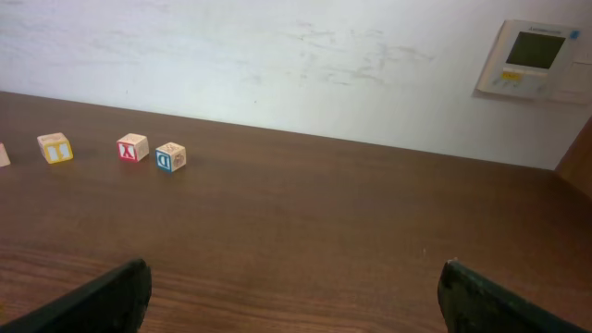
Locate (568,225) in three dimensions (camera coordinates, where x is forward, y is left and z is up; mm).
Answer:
(458, -424, -92)

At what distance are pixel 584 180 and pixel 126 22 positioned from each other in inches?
36.06

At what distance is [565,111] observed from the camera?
57.5cm

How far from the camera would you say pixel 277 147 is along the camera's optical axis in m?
0.557

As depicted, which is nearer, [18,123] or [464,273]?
[464,273]

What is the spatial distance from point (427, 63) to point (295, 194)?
35.6 cm

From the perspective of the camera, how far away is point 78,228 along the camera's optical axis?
323mm

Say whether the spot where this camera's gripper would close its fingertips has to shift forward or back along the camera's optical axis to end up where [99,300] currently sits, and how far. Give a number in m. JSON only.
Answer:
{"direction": "back", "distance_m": 0.024}

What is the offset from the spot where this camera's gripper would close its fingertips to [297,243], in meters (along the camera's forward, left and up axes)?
(0.253, -0.005, -0.056)

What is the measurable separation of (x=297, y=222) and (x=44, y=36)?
603mm

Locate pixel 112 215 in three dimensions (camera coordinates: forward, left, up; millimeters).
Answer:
(347, 211, -58)

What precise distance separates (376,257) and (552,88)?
50.0cm

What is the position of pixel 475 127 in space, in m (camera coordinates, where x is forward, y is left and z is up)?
(0.604, -0.370, 0.077)

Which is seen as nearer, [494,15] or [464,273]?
[464,273]

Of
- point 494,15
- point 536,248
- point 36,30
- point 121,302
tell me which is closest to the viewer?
point 121,302

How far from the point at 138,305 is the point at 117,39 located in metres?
0.619

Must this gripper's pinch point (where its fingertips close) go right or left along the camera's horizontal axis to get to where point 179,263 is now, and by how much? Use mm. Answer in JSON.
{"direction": "left", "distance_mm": 114}

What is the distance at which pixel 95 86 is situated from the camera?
1.995 ft

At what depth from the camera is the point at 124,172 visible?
1.391 ft

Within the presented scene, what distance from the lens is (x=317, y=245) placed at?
1.144 ft

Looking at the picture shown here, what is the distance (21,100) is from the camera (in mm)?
593

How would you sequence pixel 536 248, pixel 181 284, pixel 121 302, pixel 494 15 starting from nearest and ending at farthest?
pixel 121 302, pixel 181 284, pixel 536 248, pixel 494 15

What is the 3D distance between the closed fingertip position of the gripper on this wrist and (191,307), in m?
0.208

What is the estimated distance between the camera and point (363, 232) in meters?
0.380

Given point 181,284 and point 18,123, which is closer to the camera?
point 181,284

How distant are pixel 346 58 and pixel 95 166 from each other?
449 millimetres

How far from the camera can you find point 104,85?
0.606 meters
